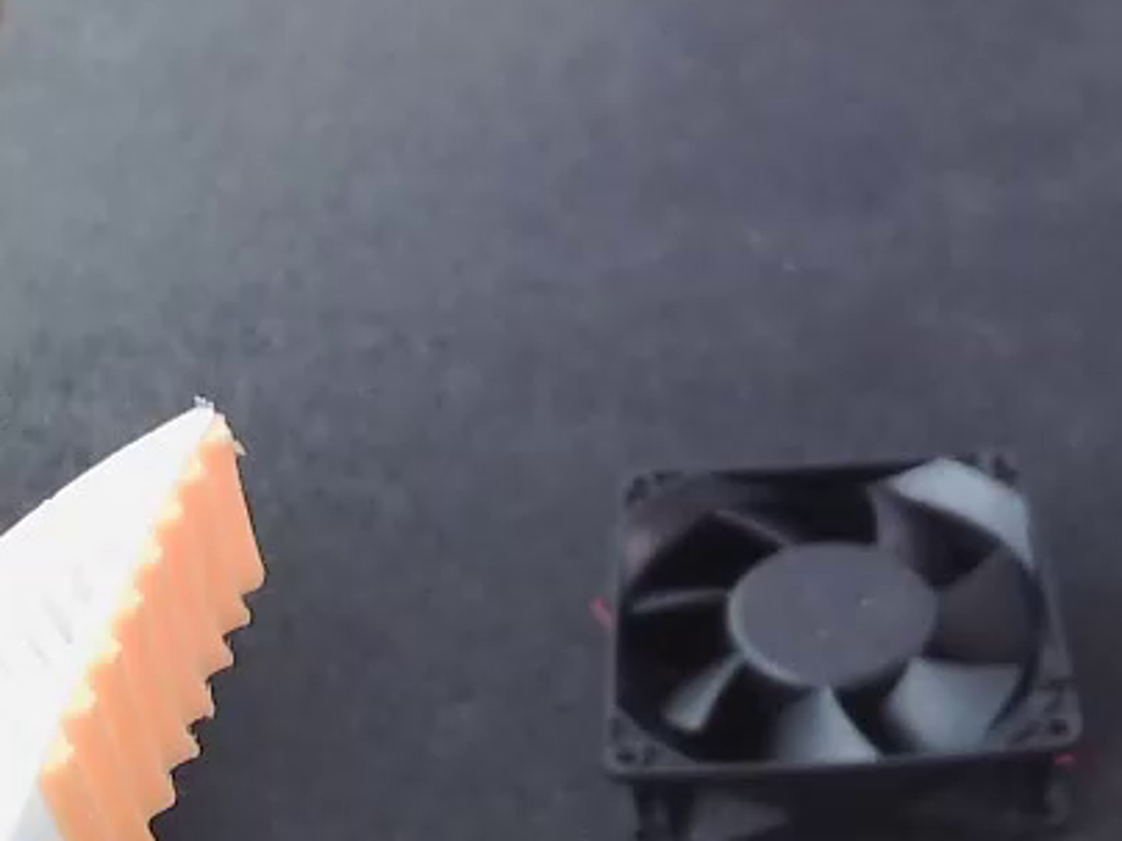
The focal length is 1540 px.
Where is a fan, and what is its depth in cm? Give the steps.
Location: (831, 628)
Endpoints: (614, 652), (1060, 626)
Apparent size = sqrt((1060 - 614)^2 + (652 - 626)^2) = 447 px
Actual size ≈ 9.3 cm
Distance = focal length * actual size / apparent size = 1540 * 9.3 / 447 = 32.0 cm
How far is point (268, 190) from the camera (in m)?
0.54
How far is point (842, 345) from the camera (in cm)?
44.8
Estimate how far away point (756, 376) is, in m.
0.44
